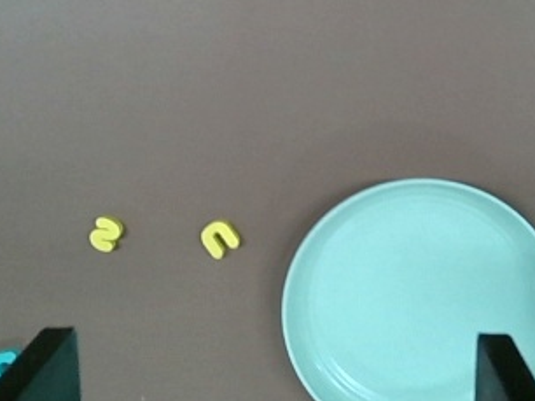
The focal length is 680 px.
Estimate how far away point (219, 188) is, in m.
0.50
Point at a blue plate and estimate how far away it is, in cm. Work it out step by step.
Location: (418, 265)
Edge pixels: (313, 395), (530, 226)
Apparent span = sqrt((530 - 313)^2 + (395 - 226)^2) = 275 px
Actual span: about 19.7 cm
Depth = focal length * actual span / apparent span = 680 * 19.7 / 275 = 48.7 cm
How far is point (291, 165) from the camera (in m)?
0.49
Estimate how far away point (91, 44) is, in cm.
49.3
